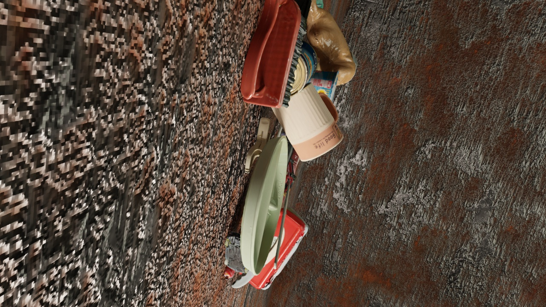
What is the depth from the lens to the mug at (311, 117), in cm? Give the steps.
Opposite edges: (291, 95), (325, 153)
True span parallel to the image plane ~ 11.3 cm
Span in pixels = sqrt((325 - 291)**2 + (153 - 95)**2) = 67 px
Focal length ~ 390 px
Depth = focal length * true span / span in pixels = 390 * 11.3 / 67 = 65.8 cm
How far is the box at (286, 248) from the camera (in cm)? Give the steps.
Opposite edges: (295, 211), (258, 289)
True span parallel to the image plane ~ 20.3 cm
Span in pixels = sqrt((295 - 258)**2 + (289 - 211)**2) = 86 px
Depth = focal length * true span / span in pixels = 390 * 20.3 / 86 = 92.1 cm
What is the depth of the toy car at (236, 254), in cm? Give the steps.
Opposite edges: (231, 232), (238, 272)
True span parallel to the image plane ~ 7.4 cm
Span in pixels = sqrt((238 - 231)**2 + (272 - 232)**2) = 41 px
Depth = focal length * true span / span in pixels = 390 * 7.4 / 41 = 70.4 cm
